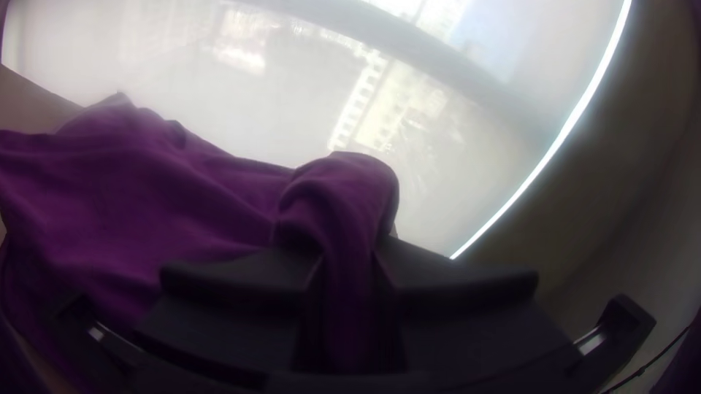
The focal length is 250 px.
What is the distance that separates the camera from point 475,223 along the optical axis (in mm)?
474

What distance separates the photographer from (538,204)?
0.431 metres

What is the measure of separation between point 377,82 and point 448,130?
131mm

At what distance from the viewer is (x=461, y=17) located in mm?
256

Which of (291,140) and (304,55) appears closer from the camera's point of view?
(304,55)

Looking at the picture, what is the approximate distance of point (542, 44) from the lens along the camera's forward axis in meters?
0.260

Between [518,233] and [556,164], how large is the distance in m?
0.181

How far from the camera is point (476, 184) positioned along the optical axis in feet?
1.353

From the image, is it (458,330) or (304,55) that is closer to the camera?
(458,330)

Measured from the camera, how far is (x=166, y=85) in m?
0.300

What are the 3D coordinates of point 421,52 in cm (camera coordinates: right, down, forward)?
(9.0, -14.7, 28.7)

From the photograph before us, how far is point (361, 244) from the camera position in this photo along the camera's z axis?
0.240ft

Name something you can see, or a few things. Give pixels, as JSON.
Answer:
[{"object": "shirt", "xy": [145, 198]}]

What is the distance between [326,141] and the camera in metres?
0.360

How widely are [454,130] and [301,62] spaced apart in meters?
0.237

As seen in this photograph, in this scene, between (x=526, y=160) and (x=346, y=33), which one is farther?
(x=526, y=160)

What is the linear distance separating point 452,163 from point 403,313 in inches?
15.08

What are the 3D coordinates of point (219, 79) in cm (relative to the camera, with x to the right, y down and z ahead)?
(-18.5, -12.4, 30.2)
